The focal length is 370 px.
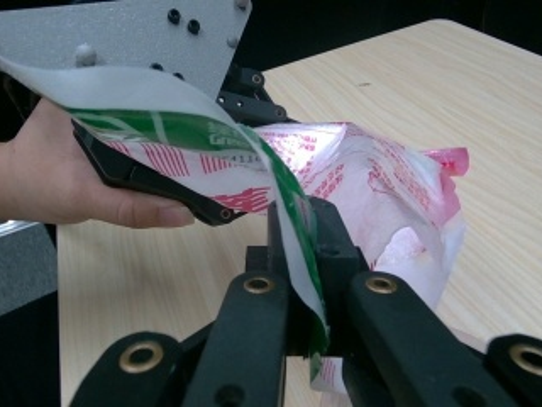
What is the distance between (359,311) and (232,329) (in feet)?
0.078

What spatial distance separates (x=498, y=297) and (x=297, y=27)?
958 mm

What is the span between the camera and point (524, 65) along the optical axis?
1.493ft

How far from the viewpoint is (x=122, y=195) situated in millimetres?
177

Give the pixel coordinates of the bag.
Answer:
(349, 182)

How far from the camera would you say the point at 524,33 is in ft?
4.260

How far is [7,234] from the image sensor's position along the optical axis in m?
1.237

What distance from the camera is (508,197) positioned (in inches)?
12.27

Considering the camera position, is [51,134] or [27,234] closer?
[51,134]

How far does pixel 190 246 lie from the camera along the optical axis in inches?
12.25

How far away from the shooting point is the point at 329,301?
0.264 ft

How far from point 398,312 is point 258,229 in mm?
253

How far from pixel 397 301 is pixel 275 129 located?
12.3 centimetres

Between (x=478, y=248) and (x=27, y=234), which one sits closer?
(x=478, y=248)

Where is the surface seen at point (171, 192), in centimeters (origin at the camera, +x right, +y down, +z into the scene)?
(-4.8, -0.5, 17.7)

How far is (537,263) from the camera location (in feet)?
0.873

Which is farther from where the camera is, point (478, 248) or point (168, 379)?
point (478, 248)

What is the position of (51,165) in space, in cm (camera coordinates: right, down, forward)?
(-10.8, -1.9, 18.0)
